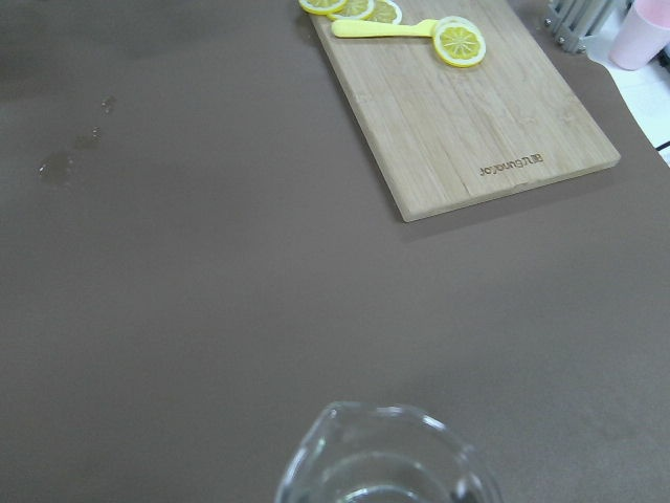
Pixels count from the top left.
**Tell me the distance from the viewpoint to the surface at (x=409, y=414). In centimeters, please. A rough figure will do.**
37

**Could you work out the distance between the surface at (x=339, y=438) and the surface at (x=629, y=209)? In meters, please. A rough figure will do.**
0.36

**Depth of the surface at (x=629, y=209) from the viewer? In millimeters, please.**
482

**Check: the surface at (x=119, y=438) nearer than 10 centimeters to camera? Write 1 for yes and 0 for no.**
0

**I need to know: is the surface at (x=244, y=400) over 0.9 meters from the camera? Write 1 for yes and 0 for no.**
0

